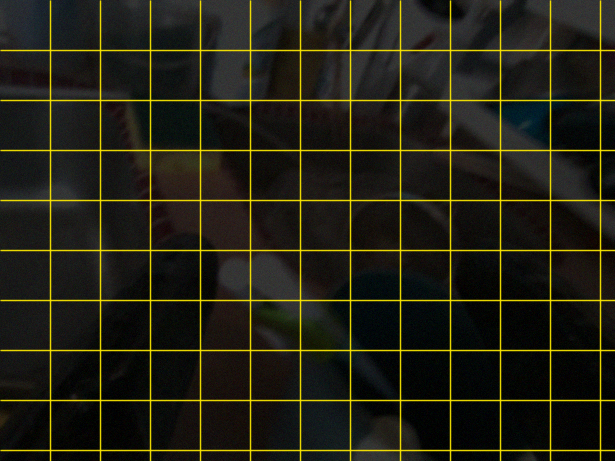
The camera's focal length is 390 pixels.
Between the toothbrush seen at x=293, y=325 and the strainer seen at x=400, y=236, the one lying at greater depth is the strainer.
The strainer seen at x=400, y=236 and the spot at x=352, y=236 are 3.5 inches apart.
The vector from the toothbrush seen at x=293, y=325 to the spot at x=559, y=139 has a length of 6.9 inches.
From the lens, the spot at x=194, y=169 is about 13.5 inches away.
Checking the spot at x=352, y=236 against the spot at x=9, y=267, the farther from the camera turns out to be the spot at x=352, y=236.
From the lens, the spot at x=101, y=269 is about 15.8 inches away.
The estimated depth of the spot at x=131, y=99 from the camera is 13.9 inches.
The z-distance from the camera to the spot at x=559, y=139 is 7.7 inches.
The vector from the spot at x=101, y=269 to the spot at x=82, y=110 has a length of 6.4 inches.
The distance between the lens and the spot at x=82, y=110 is 15.4 inches.
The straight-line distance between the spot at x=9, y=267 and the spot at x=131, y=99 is 8.5 inches.
